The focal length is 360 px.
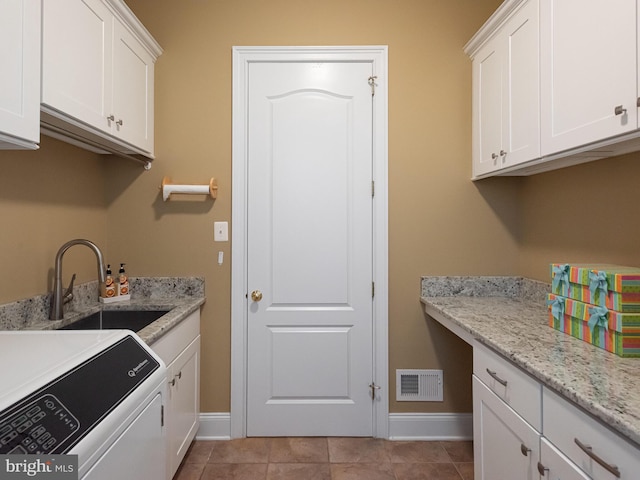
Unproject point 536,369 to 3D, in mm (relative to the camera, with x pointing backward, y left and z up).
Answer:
(-1070, -644, -385)

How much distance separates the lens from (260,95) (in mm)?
2223

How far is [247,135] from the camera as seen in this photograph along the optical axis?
222 cm

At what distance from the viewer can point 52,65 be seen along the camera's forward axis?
129 centimetres

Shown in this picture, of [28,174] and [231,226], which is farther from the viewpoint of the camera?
[231,226]

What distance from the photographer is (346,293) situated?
7.32ft

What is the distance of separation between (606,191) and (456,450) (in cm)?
161

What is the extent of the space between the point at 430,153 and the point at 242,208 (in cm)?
122

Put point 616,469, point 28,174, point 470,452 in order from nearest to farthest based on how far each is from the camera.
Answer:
point 616,469 → point 28,174 → point 470,452

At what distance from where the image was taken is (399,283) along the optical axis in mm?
2250

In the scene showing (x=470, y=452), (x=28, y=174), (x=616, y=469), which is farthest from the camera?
(x=470, y=452)

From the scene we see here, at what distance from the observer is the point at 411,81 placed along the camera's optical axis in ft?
7.32

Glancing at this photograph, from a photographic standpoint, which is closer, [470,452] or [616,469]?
[616,469]

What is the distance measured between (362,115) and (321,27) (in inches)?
23.6

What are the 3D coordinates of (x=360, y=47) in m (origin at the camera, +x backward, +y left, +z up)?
(-2.21, -0.25, 1.18)

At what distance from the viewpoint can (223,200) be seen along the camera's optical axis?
222 centimetres

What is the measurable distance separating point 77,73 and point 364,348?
1.99 meters

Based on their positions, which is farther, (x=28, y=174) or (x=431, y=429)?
(x=431, y=429)

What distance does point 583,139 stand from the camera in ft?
4.21

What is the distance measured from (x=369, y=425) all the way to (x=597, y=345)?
1.42 meters

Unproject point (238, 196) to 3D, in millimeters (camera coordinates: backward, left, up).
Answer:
(-2211, 501, 267)

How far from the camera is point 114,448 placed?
877 millimetres

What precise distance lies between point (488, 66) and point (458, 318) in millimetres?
1378
